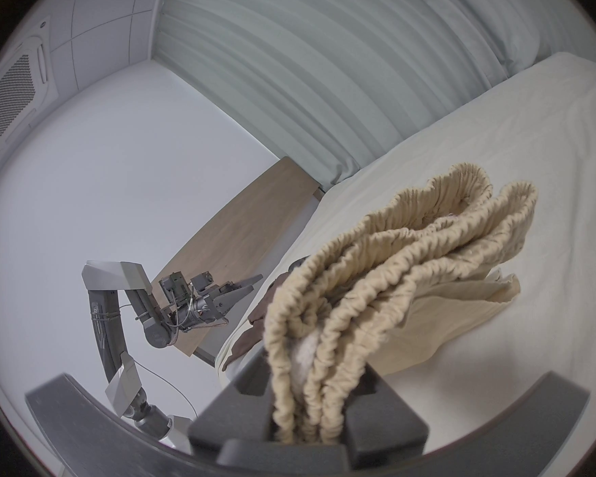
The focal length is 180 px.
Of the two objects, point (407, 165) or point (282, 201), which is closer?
point (407, 165)

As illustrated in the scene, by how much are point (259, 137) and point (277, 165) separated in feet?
1.00

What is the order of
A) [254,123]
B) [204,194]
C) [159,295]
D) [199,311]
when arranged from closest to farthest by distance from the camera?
[199,311]
[159,295]
[204,194]
[254,123]

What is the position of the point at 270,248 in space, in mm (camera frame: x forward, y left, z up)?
(1125, 173, -63)

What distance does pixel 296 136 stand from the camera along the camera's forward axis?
1225mm

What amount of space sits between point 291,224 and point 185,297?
96.7cm

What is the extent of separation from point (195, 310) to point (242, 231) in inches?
31.07

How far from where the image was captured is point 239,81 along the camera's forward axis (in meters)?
1.03

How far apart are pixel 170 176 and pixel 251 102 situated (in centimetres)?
80.9

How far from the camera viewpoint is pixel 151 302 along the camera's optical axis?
307 mm

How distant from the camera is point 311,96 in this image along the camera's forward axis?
38.13 inches

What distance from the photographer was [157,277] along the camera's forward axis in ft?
2.58

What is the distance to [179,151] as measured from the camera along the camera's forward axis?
1053mm

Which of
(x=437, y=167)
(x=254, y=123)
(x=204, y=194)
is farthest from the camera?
(x=254, y=123)

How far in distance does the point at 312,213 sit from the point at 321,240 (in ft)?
2.05

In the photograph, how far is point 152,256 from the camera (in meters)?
0.83

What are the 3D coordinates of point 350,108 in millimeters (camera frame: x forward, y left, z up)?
(897, -315, 793)

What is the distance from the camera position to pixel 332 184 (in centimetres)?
137.0

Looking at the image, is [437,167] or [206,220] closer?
[437,167]

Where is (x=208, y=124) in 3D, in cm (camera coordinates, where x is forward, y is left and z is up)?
(121.5, 74.7, 93.8)

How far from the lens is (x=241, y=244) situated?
3.425ft

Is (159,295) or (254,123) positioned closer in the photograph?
(159,295)

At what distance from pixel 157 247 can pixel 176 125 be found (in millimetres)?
977
